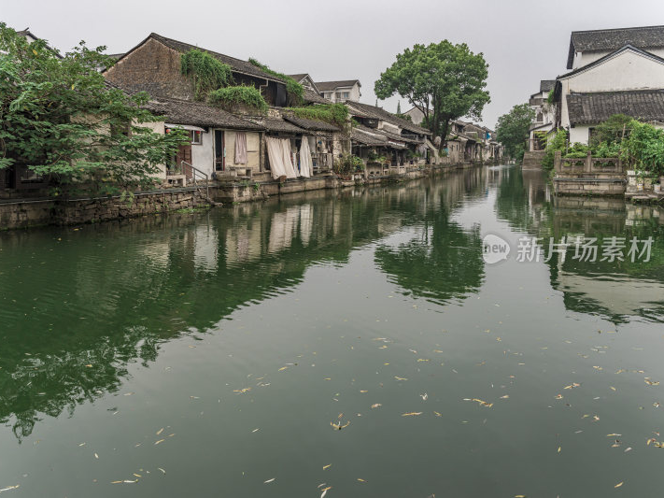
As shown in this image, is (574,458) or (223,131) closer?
(574,458)

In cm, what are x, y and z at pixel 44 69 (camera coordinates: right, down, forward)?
(-850, -530, 1557)

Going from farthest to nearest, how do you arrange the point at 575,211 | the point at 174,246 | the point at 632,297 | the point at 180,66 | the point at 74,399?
1. the point at 180,66
2. the point at 575,211
3. the point at 174,246
4. the point at 632,297
5. the point at 74,399

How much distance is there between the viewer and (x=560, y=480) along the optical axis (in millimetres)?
4229

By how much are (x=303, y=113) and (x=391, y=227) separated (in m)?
20.6

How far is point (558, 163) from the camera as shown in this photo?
27666mm

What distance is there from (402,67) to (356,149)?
65.6 feet

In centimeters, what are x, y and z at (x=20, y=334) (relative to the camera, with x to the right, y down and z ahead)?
(-436, 119, 735)

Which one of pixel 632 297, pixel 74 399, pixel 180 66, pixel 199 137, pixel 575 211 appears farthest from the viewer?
pixel 180 66

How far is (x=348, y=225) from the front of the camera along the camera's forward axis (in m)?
18.7

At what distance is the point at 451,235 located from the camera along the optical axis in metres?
16.3

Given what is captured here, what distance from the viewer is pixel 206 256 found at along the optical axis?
1280 centimetres

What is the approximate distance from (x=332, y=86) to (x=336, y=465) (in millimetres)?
74342

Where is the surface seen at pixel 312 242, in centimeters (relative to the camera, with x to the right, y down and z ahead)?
(-55, -19, 1501)

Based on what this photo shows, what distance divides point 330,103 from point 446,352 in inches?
1491

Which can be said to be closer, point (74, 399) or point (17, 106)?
point (74, 399)

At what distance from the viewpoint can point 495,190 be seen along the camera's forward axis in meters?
35.9

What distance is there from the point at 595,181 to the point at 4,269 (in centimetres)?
2532

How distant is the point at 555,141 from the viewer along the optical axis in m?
36.3

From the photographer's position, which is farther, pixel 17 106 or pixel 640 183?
pixel 640 183

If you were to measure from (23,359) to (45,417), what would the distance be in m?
1.70

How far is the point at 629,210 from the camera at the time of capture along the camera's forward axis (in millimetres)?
21258

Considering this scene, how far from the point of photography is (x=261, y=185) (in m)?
29.4
